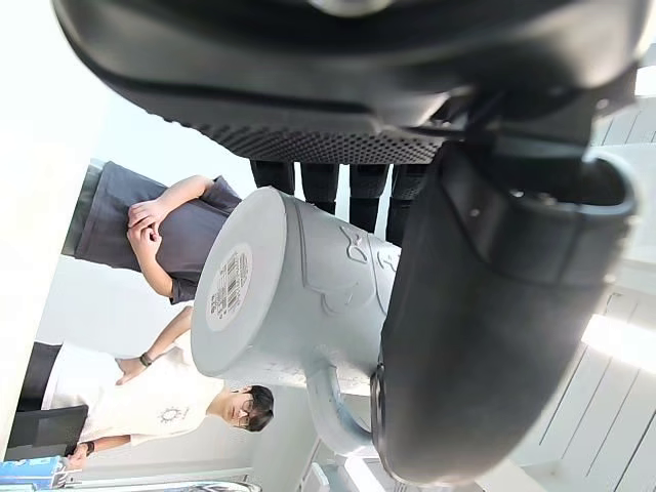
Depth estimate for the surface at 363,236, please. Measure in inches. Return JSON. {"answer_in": 4.0}
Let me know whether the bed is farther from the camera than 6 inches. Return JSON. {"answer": null}
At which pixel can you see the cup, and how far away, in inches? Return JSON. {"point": [287, 297], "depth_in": 3.2}
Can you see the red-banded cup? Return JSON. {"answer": false}
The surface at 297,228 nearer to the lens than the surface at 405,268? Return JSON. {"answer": false}
